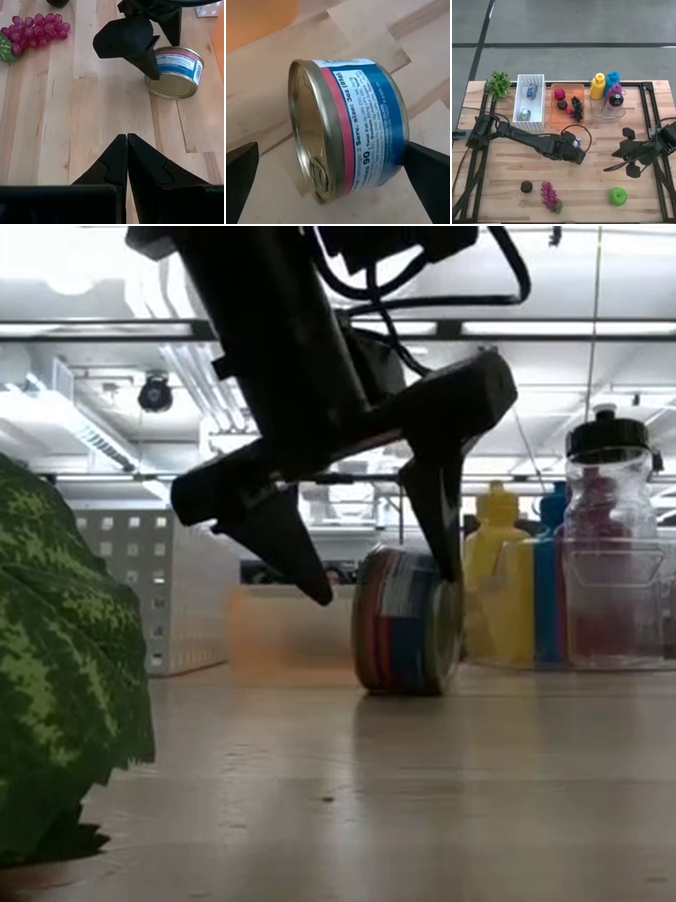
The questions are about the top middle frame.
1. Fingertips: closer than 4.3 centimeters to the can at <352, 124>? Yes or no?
Yes
